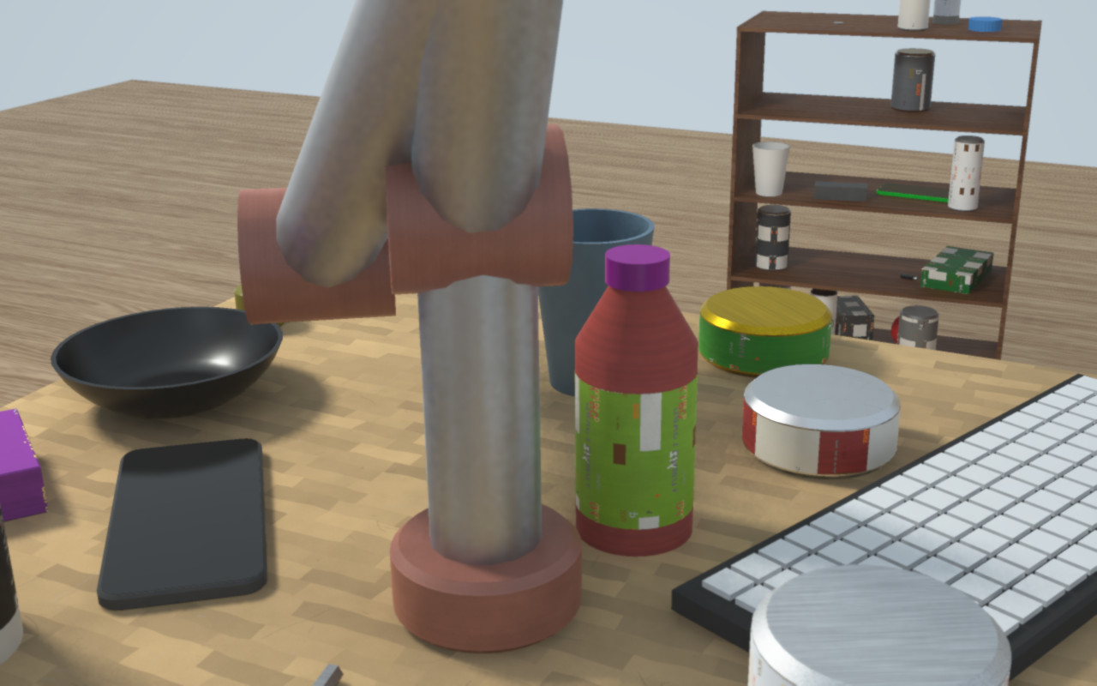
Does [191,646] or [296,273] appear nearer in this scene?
[191,646]

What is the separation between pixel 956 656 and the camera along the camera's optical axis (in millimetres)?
373

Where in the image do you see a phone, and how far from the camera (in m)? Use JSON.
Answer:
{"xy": [185, 526], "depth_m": 0.656}

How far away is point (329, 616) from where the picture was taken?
594 millimetres

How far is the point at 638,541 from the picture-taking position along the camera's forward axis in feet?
2.087

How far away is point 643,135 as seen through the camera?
17.493ft

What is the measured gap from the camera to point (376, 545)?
2.138ft

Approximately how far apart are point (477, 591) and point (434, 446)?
0.063 meters

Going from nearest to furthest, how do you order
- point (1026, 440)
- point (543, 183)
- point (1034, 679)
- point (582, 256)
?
point (543, 183), point (1034, 679), point (1026, 440), point (582, 256)

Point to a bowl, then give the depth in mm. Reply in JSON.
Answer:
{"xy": [167, 360], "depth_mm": 859}

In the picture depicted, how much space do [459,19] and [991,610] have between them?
1.115 feet

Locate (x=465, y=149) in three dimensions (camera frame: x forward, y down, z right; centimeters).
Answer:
(45.9, -6.7, -2.9)

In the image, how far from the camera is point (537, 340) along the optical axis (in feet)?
1.811

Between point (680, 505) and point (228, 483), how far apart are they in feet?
0.784

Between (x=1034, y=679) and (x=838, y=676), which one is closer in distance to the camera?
(x=838, y=676)

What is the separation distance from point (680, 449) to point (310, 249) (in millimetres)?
195

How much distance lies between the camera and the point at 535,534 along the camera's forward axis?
0.577 metres

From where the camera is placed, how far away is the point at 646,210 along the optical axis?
169.80 inches

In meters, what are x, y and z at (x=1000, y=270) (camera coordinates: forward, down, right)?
(2.658, -0.145, 0.904)
